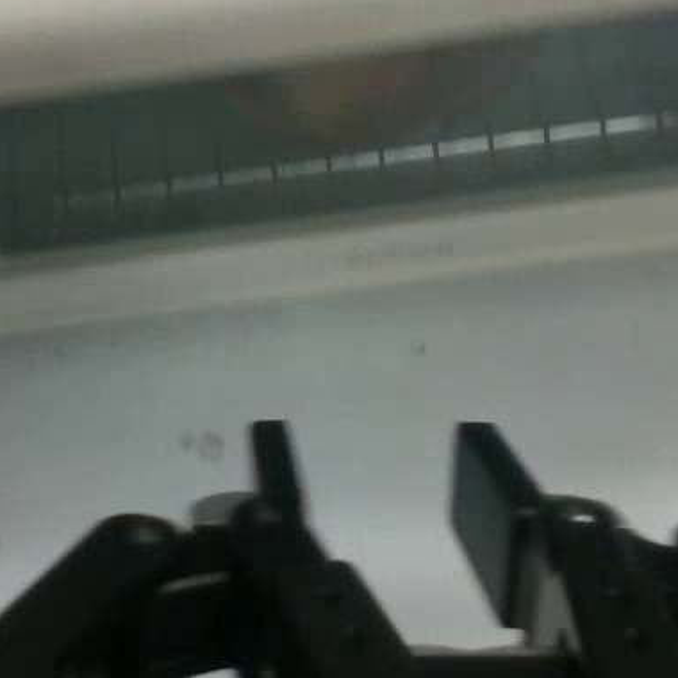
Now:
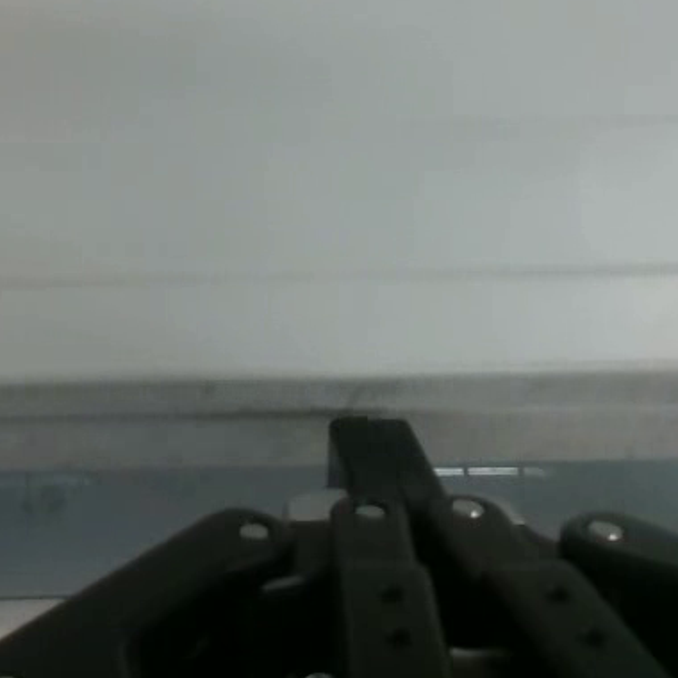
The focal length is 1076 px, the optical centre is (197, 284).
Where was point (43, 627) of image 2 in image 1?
on the gripper
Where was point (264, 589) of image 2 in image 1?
moved
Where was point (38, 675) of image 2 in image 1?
on the gripper
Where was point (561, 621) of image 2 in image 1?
on the gripper
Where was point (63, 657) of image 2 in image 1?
on the gripper
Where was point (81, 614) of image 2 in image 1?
on the gripper
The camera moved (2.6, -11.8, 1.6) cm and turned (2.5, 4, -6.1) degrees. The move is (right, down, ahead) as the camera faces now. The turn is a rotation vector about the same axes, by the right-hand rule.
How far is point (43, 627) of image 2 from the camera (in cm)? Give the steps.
Same point in image 1: it moves with the camera, so can't triangulate
Depth ~ 11.0 cm
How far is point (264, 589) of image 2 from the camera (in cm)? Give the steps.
Same point in image 1: it moved, so can't triangulate
Depth ~ 12.6 cm
